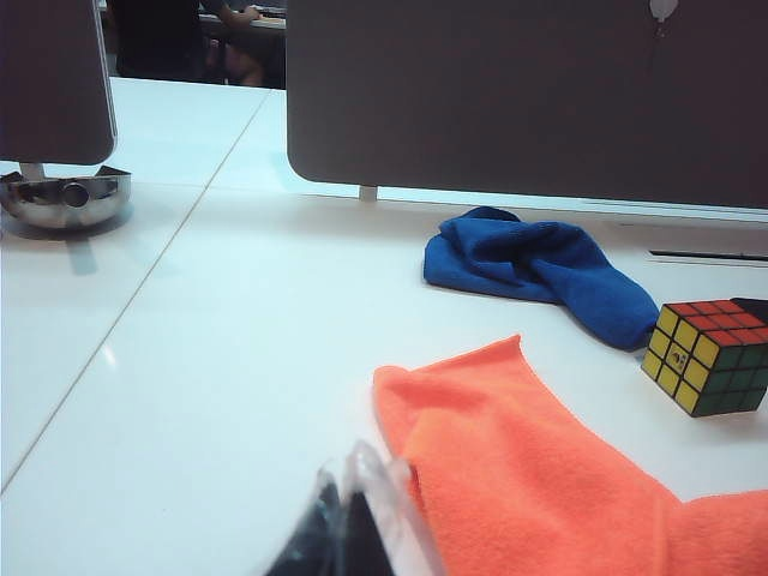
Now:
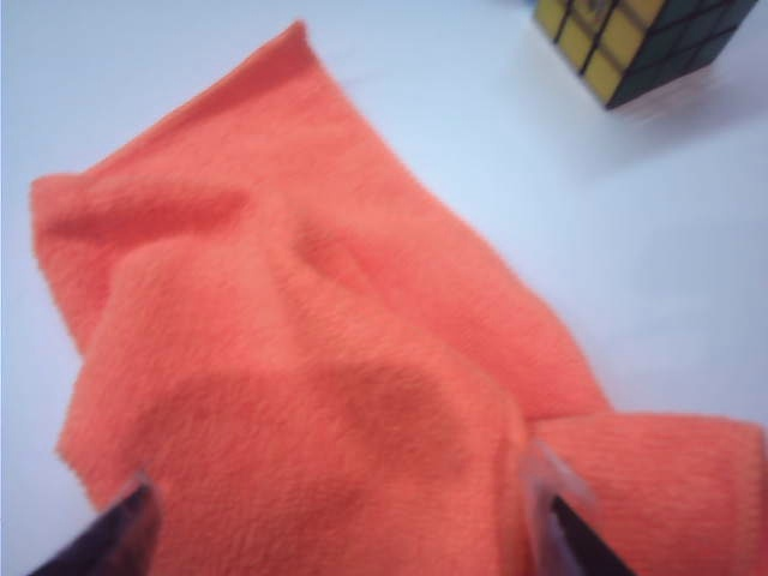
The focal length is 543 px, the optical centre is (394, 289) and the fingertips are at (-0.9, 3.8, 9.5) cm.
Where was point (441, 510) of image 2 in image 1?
[616, 529]
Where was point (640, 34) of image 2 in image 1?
[705, 371]
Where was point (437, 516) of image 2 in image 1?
[615, 528]
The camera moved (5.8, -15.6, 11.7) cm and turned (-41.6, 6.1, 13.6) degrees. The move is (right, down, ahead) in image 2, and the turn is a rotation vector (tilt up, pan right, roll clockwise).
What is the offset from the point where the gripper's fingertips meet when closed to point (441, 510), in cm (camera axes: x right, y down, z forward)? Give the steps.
Same point in image 1: (616, 529)
Lens distortion: small
Without the rotation = (616, 529) rotated by (41.6, -6.1, -13.6) degrees = (548, 67)
Parallax in y = 67 - 510 = -443 px
Pixels from centre = 67 - 289 = -222 px
Depth = (focal length · move down - pixels from centre · move ahead) / parallax = (543 · (-15.6) - (-222) · 11.7) / (-443) = (-8470.8 - (-2597.4)) / (-443) = -5873.4 / (-443) = 13.3 cm
Right of the camera = (x - centre x) · depth / focal length = (441 - 394) · 13.3 / 543 = 1.2 cm
Down from the camera = (y - centre y) · depth / focal length = (510 - 289) · 13.3 / 543 = 5.4 cm
Offset = (right, down, depth) - fingertips = (1.2, 5.4, 13.3) - (-0.9, 3.8, 9.5) = (2.1, 1.6, 3.8) cm
Would the fingertips close on that exact spot? no
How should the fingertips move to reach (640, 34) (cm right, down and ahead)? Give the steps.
Same point in image 1: (705, 371)
Lens distortion: small
Without the rotation = (705, 371) rotated by (41.6, -6.1, -13.6) degrees = (651, -143)
Parallax in y = -143 - 34 = -177 px
Pixels from centre = -143 - 289 = -432 px
Depth = (focal length · move down - pixels from centre · move ahead) / parallax = (543 · (-15.6) - (-432) · 11.7) / (-177) = (-8470.8 - (-5054.4)) / (-177) = -3416.4 / (-177) = 19.3 cm
Right of the camera = (x - centre x) · depth / focal length = (640 - 394) · 19.3 / 543 = 8.7 cm
Down from the camera = (y - centre y) · depth / focal length = (34 - 289) · 19.3 / 543 = -9.1 cm
Offset = (right, down, depth) - fingertips = (8.7, -9.1, 19.3) - (-0.9, 3.8, 9.5) = (9.6, -12.9, 9.8) cm
Would the fingertips close on that exact spot? no
